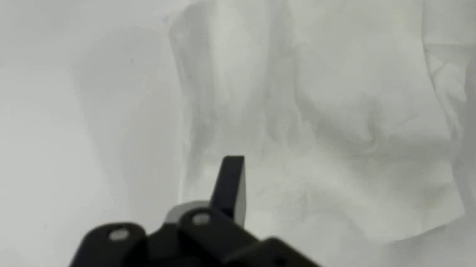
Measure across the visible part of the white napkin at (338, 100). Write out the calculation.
Actual size ≈ 12.7 cm
Endpoints: (180, 81), (461, 115)
Size in the image = √((461 − 180)² + (115 − 81)²) = 283 px
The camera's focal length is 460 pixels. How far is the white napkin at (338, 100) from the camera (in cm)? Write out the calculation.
Distance from the camera = focal length × actual size ÷ size in the image = 460 × 12.7 ÷ 283 = 20.6 cm
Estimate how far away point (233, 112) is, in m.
0.194
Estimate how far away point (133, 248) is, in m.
0.103
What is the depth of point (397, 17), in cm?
20.8
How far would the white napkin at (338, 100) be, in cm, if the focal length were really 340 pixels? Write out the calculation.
Distance from the camera = focal length × actual size ÷ size in the image = 340 × 12.7 ÷ 283 = 15.3 cm
